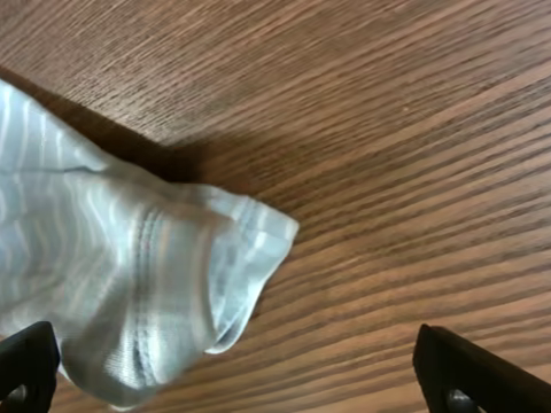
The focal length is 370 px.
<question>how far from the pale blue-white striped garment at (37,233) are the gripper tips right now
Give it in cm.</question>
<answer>11.1 cm</answer>
